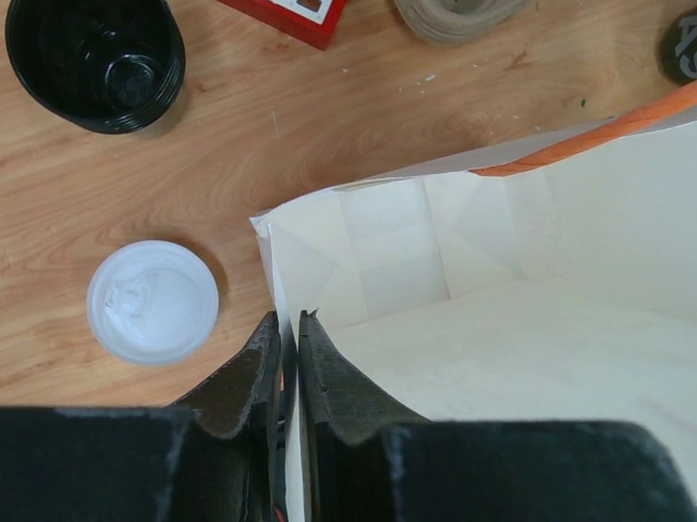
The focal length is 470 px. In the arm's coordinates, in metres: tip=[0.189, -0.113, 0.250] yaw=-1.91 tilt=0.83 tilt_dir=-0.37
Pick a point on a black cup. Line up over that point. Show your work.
Black cup: pixel (95, 49)
Going straight down, the gripper lands at: (278, 268)
Error right in the picture ≈ -0.126 m
Error up in the picture ≈ 0.151 m
Picture right, in the arm's axes = (cos(yaw), sin(yaw)) = (cos(-1.91), sin(-1.91)) = (-0.333, -0.943)
Picture up, in the arm's axes = (-sin(yaw), cos(yaw)) = (0.943, -0.333)
Move = error right · picture right + error up · picture up = -0.126 · (-0.333, -0.943) + 0.151 · (0.943, -0.333) = (0.184, 0.069) m
Goal = tip + move = (0.189, -0.113) + (0.184, 0.069) = (0.373, -0.044) m
Distance to move = √(0.184² + 0.069²) = 0.197 m
Already lined up (within 0.02 m)? 0.197 ≥ 0.02, so no
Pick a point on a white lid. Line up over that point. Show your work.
White lid: pixel (153, 293)
Going straight down, the gripper lands at: (278, 268)
Error right in the picture ≈ -0.094 m
Error up in the picture ≈ -0.017 m
Picture right, in the arm's axes = (cos(yaw), sin(yaw)) = (cos(-1.91), sin(-1.91)) = (-0.333, -0.943)
Picture up, in the arm's axes = (-sin(yaw), cos(yaw)) = (0.943, -0.333)
Move = error right · picture right + error up · picture up = -0.094 · (-0.333, -0.943) + (-0.017) · (0.943, -0.333) = (0.015, 0.094) m
Goal = tip + move = (0.189, -0.113) + (0.015, 0.094) = (0.204, -0.019) m
Distance to move = √(0.015² + 0.094²) = 0.095 m
Already lined up (within 0.02 m)? 0.095 ≥ 0.02, so no
